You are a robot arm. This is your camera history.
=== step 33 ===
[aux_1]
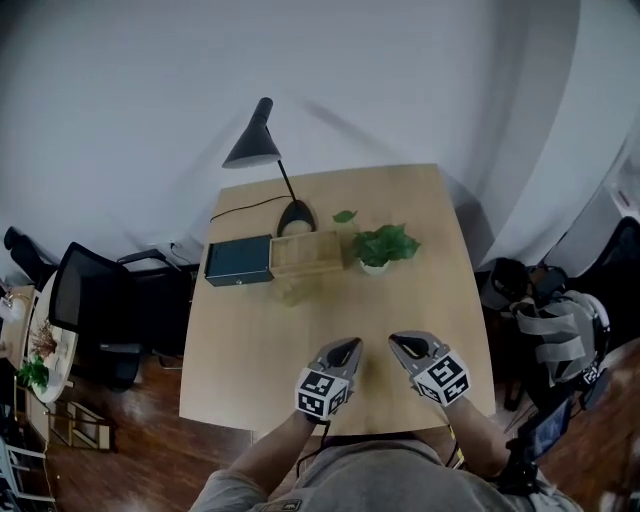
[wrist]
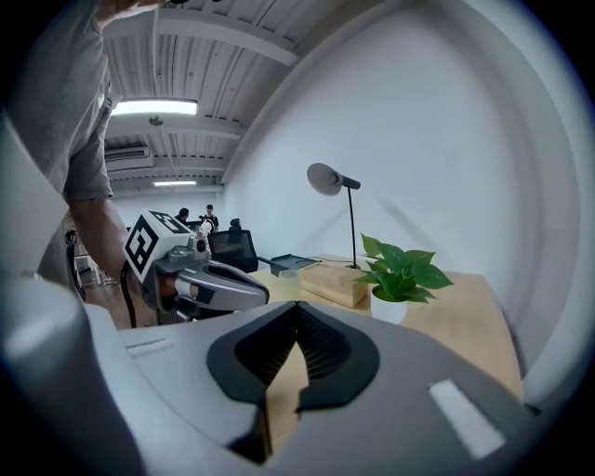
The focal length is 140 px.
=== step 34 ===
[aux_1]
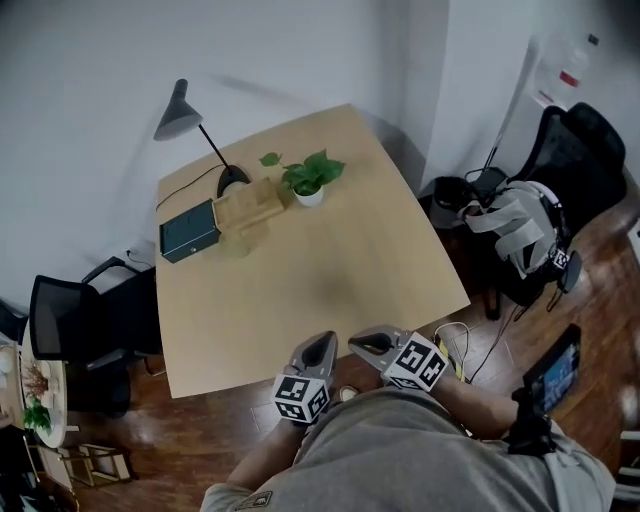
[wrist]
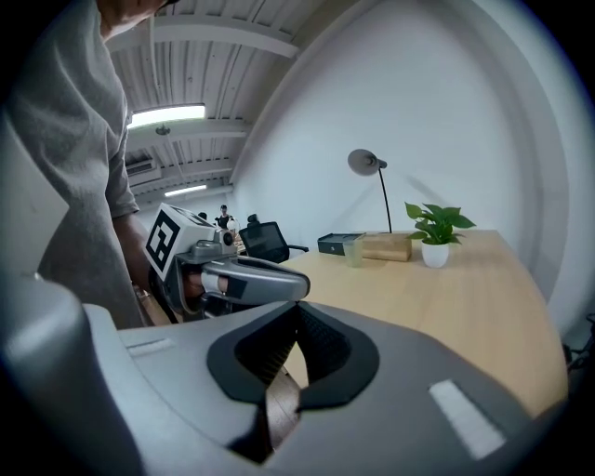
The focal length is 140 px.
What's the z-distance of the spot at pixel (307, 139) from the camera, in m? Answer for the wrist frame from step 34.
1.29

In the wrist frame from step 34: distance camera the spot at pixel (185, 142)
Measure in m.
2.10

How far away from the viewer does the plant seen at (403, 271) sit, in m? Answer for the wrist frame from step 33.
0.24

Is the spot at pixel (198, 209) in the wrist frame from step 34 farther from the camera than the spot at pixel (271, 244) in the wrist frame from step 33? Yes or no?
Yes.

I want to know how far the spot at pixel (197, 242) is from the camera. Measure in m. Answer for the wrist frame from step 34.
0.14

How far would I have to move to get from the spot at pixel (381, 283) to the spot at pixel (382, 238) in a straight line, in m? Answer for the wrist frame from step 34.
0.22

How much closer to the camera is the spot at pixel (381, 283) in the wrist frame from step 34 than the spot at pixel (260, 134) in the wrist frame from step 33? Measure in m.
1.40

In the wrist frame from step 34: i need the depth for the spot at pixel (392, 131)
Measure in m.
0.68

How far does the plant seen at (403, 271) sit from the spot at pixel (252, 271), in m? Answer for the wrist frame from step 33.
1.46

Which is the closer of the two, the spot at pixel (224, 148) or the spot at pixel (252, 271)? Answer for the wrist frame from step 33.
spot at pixel (252, 271)

